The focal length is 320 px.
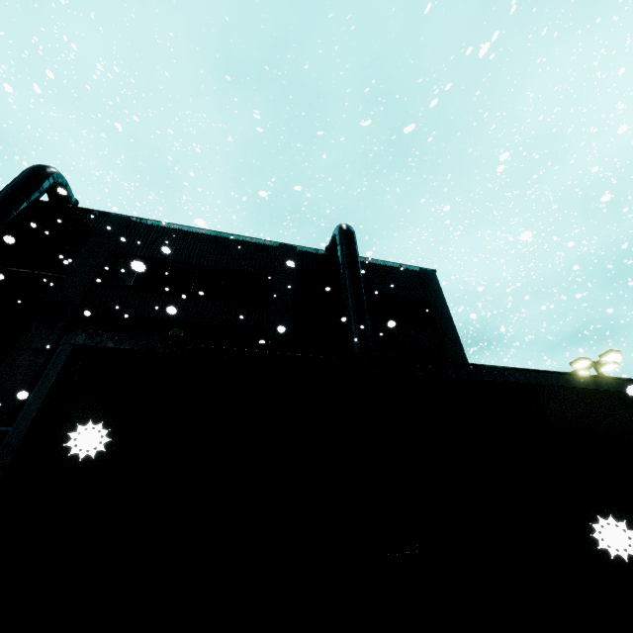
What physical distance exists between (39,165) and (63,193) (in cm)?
951

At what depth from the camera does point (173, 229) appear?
15.4 metres

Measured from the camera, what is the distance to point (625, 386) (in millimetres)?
4441

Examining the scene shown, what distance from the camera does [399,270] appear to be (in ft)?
57.7

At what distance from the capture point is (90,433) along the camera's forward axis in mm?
1305

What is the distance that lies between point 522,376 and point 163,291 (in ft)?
41.9

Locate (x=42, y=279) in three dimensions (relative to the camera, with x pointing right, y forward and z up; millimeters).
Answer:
(-10460, 12062, 1414)

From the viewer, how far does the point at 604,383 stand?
14.4 ft

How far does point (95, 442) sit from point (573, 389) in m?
5.26

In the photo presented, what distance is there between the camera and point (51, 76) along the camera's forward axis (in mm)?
6469

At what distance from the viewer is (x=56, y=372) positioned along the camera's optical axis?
3055 millimetres

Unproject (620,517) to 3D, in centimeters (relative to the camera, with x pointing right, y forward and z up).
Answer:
(314, 326, -208)

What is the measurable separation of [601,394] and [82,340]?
6.42 m

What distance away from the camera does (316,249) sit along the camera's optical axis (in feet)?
54.6

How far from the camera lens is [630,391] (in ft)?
13.5

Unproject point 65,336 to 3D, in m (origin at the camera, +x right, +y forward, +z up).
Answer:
(-2.62, 3.31, -0.21)
